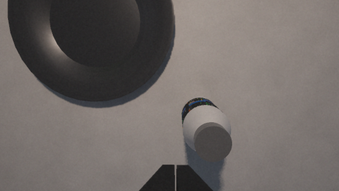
From where the camera stands, is the point at x=101, y=141 or the bottle at x=207, y=131 closer?

Should be the bottle at x=207, y=131.

I need to know if the plate at x=92, y=38 is closer than 50 cm to the camera. Answer yes or no.

yes

Is the point at x=235, y=137 in excess of 60 cm from the lens? Answer yes or no.

no

Could you estimate how far the point at x=270, y=147 is from the camera? No need to be exact.

Looks like 30 cm.

depth of the point at x=194, y=160
No need to be exact.

I'd say 30 cm.

What's the straight distance from the plate at x=92, y=38 over to the bottle at x=207, y=131? No need to be exact.

I get 20 cm.

How far is the point at x=45, y=100 from me, looking through this camera? No need to be exact.

The camera is 30 cm from the point at x=45, y=100.

Please tell me the depth of the point at x=17, y=135 as seen from the camera. No need to be exact.

31 cm, roughly.

